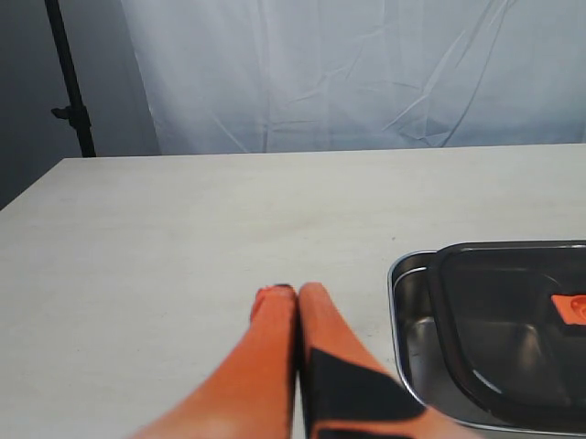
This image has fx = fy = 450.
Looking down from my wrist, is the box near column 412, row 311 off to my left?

no

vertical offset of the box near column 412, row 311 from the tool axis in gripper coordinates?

down by 140 mm

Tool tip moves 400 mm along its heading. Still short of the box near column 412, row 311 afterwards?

no

